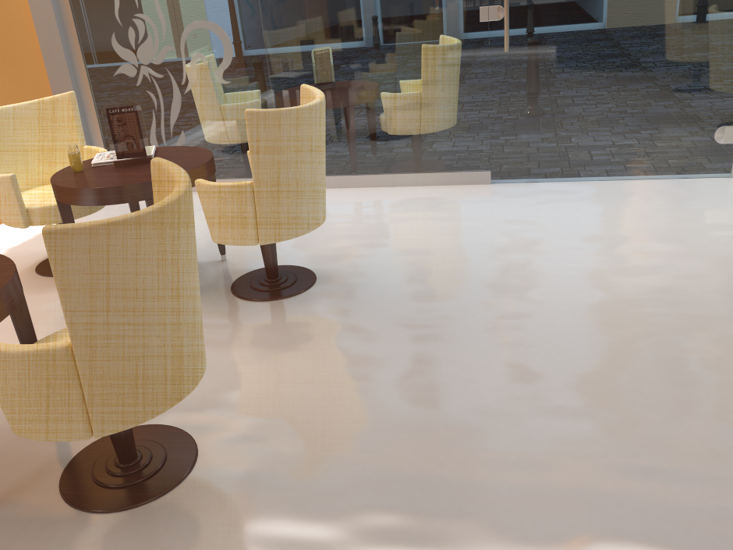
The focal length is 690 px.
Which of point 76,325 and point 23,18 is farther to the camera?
point 23,18

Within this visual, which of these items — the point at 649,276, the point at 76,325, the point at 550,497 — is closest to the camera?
the point at 76,325

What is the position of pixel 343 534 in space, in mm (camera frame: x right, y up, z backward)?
(-69, -772, -2052)

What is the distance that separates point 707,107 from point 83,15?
15.2 ft

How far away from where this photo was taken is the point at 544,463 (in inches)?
89.4

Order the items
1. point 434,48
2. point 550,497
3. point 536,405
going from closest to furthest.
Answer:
point 550,497 → point 536,405 → point 434,48

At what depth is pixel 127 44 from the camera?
5.38m

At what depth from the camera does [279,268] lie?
401 centimetres

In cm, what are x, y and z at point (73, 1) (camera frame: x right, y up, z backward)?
(-226, 211, -533)

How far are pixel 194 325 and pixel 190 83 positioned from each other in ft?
12.2

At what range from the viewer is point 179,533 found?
2109 millimetres

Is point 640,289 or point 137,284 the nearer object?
point 137,284

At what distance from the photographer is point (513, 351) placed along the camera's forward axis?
295 centimetres

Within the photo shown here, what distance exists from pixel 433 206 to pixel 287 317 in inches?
70.8

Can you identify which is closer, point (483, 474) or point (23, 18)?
point (483, 474)

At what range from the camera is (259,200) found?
329 cm

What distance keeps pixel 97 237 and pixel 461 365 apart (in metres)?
1.63

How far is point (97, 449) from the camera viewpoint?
2526 millimetres

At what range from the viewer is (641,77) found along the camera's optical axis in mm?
4729

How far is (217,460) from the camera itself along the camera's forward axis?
2.42 metres

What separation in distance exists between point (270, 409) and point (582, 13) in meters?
3.50

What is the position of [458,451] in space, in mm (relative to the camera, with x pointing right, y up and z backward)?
(316, -603, -2365)

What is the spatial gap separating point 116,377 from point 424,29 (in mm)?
3738
